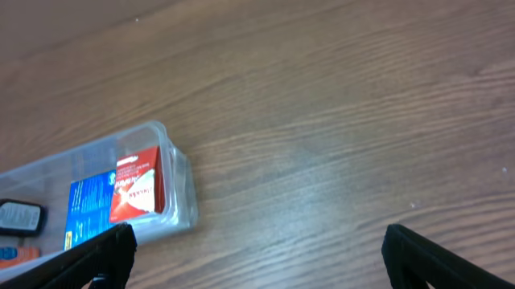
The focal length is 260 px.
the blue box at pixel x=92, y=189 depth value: 38.7 centimeters
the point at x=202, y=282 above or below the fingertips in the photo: below
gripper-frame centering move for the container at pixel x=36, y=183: left: 32.3 centimeters, then down: 14.0 centimeters
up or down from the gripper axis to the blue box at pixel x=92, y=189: down
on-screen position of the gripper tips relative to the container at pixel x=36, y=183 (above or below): below
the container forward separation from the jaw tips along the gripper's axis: 24.7 centimeters
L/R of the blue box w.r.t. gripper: left
